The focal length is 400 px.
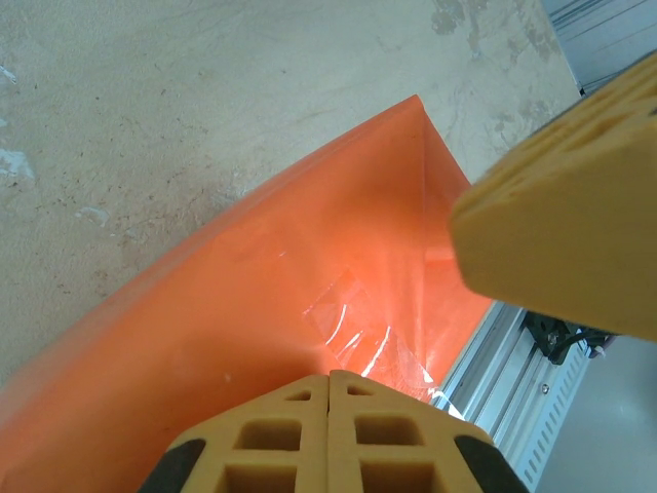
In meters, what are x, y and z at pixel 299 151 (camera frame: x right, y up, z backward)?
(-0.017, 0.064, -0.278)

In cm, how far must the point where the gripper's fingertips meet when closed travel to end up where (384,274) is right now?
3.2

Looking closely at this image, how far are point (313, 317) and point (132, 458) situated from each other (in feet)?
0.146

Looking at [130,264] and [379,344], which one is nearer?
[379,344]

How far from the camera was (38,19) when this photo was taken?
0.201 m

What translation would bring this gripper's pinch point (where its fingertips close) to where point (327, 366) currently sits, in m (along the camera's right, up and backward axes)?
(0.000, 0.006, 0.000)

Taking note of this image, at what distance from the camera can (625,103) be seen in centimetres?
7.0

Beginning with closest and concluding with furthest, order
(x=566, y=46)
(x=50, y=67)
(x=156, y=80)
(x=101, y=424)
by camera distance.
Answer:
1. (x=101, y=424)
2. (x=50, y=67)
3. (x=156, y=80)
4. (x=566, y=46)

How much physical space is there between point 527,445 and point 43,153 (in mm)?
451

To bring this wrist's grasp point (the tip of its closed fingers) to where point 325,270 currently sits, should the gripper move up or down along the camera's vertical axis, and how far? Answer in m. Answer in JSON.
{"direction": "up", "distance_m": 0.028}

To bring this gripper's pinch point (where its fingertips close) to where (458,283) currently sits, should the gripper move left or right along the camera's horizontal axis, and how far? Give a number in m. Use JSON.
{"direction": "right", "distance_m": 0.039}

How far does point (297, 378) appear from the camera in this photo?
89 mm

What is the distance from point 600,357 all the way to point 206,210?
19.53 inches

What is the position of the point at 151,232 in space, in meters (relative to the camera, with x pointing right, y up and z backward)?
(-0.095, 0.006, -0.220)

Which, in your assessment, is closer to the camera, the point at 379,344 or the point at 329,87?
the point at 379,344

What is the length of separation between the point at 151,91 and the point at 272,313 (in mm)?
193

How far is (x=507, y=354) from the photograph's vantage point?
1.252 feet

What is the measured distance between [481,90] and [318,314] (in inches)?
15.34

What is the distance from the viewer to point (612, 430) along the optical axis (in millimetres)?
478

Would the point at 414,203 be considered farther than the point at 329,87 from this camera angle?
No

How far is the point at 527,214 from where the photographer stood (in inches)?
2.53

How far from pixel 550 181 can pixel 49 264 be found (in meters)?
0.215

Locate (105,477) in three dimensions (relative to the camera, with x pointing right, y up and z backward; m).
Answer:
(-0.039, -0.041, -0.070)

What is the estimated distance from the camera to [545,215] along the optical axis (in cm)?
6.2

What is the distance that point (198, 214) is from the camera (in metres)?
0.235

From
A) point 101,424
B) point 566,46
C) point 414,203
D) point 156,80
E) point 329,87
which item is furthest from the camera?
point 566,46

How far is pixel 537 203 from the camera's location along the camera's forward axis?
2.47 inches
